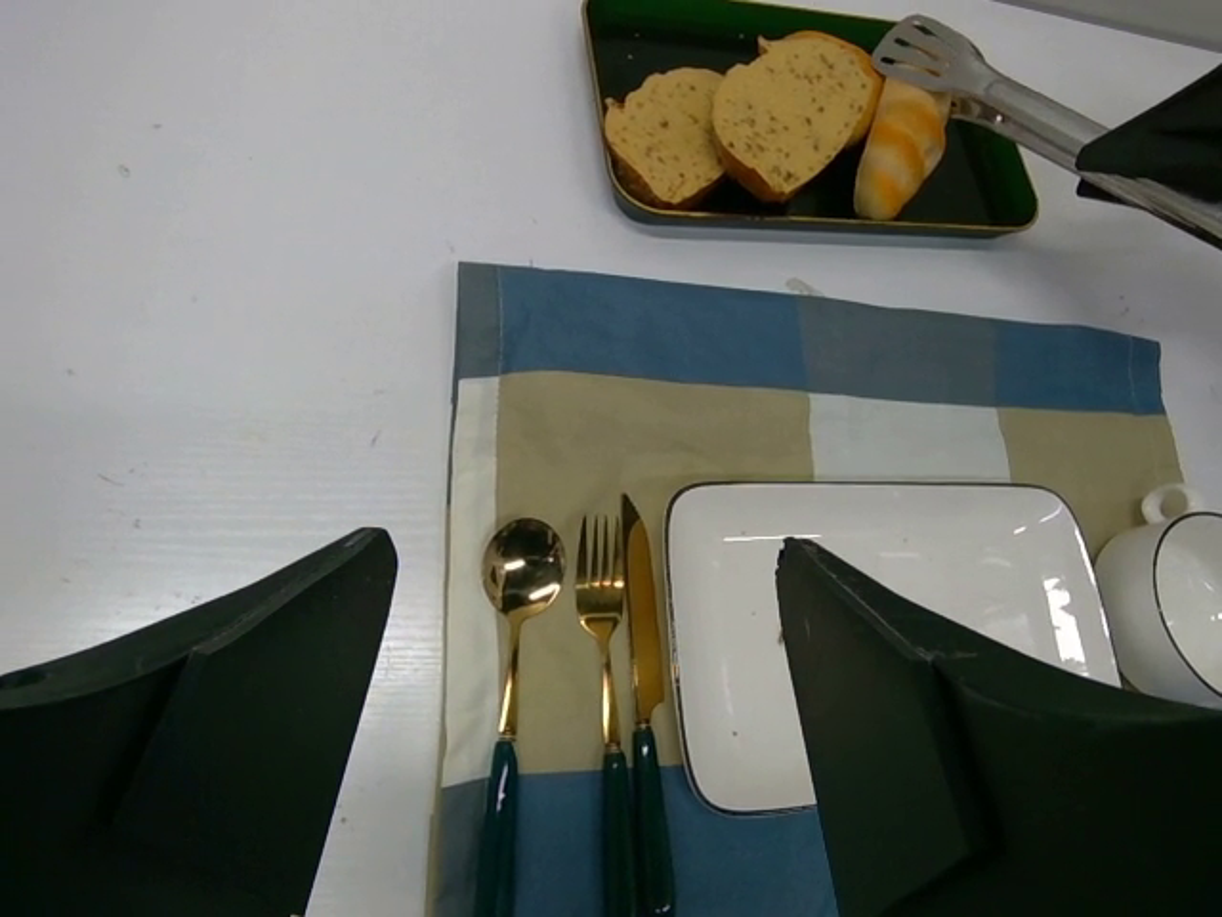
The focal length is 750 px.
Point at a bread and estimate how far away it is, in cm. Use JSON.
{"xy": [659, 132], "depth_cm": 44.7}
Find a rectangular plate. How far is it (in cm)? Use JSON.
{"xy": [978, 195], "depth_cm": 53.0}
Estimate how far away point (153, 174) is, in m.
0.39
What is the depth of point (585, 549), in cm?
37.1
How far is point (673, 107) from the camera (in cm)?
45.5
